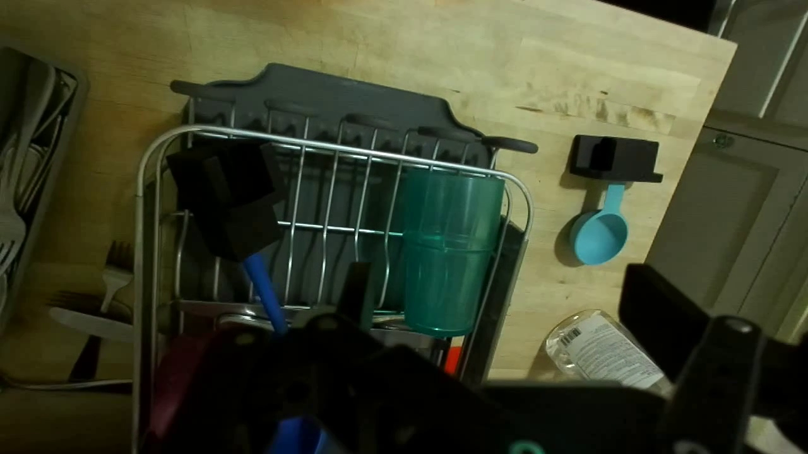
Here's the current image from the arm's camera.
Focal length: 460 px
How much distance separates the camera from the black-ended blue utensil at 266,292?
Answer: 39.3 centimeters.
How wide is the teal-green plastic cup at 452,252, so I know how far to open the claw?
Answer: 7.9 centimeters.
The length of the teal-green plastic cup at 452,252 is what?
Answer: 14.5 centimeters.
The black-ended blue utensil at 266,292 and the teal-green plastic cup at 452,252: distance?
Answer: 16.1 centimeters.
